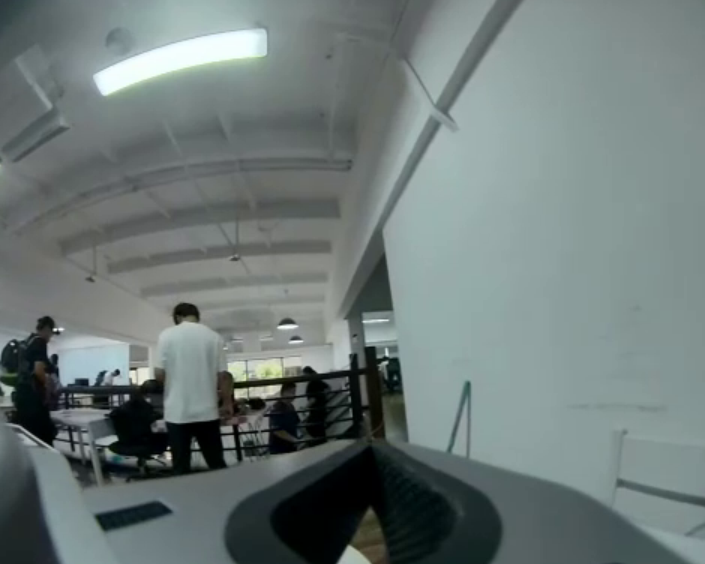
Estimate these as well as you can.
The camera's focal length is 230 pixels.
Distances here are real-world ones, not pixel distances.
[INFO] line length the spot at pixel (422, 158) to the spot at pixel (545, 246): 3.0 feet.
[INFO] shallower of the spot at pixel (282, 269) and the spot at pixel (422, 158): The spot at pixel (422, 158).
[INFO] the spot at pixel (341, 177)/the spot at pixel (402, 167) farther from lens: The spot at pixel (341, 177).
